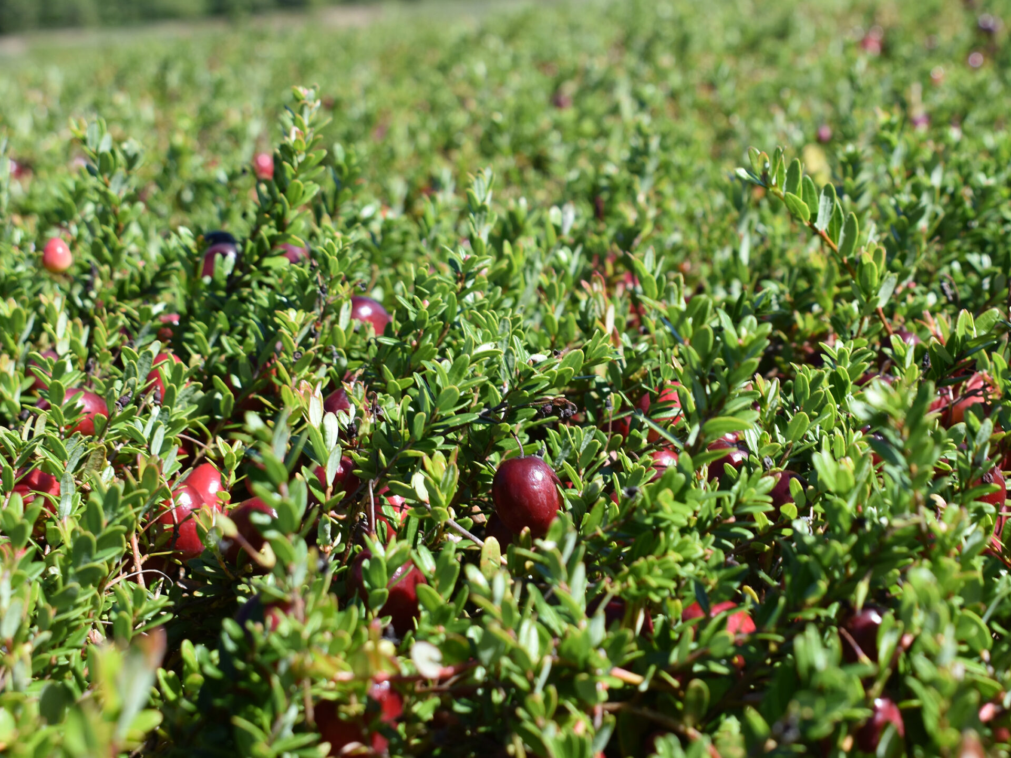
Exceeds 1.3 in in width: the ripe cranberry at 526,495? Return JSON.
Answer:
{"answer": false}
